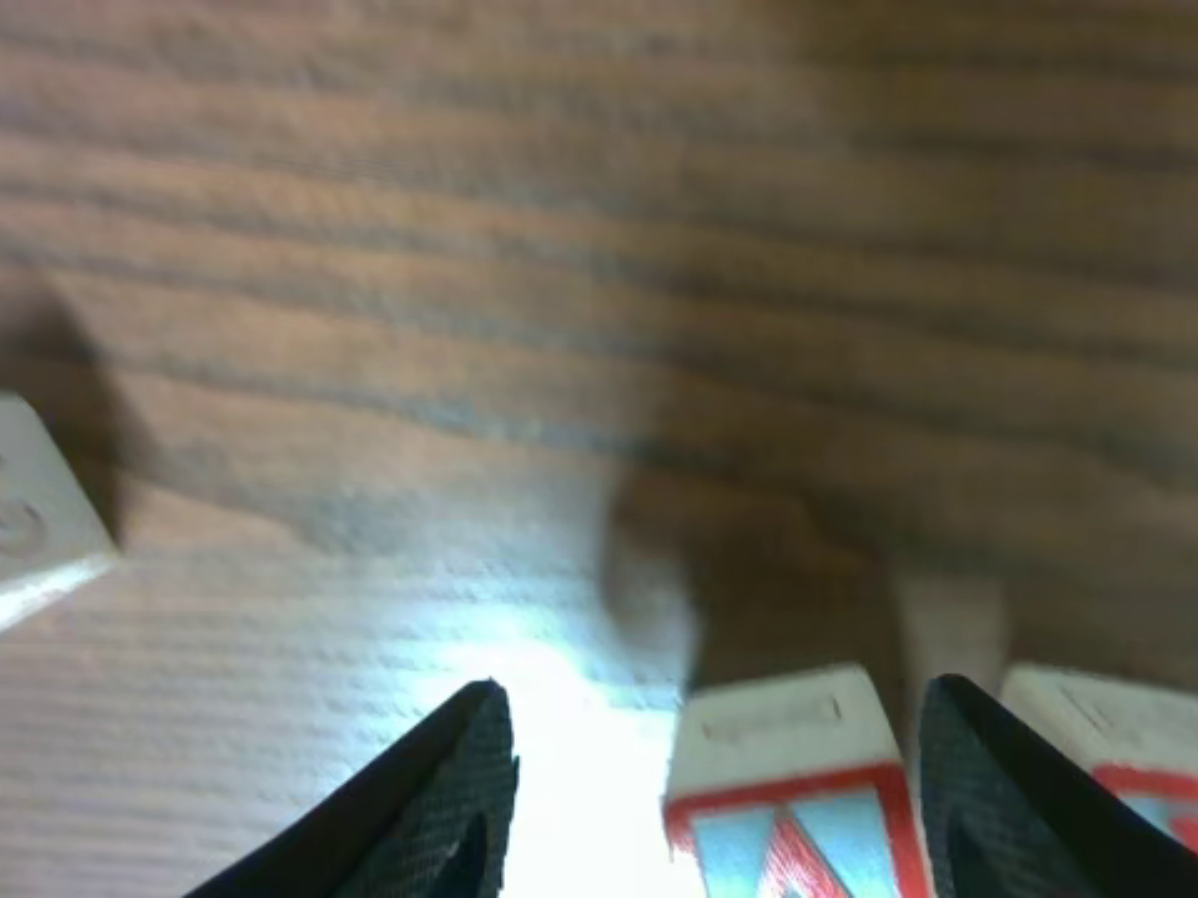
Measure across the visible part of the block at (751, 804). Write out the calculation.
Physical span ≈ 2.9 cm
Endpoints: (665, 819), (903, 778)
Span in pixels = √((903 - 665)² + (819 - 778)²) = 242 px
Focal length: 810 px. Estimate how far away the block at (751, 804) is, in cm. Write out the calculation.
Distance = focal length · physical span / span in pixels = 810 · 2.9 / 242 = 9.7 cm
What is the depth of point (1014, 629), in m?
0.123
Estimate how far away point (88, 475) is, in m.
0.128
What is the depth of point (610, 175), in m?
0.121
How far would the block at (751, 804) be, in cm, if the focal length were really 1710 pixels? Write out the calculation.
Distance = focal length · physical span / span in pixels = 1710 · 2.9 / 242 = 20.5 cm
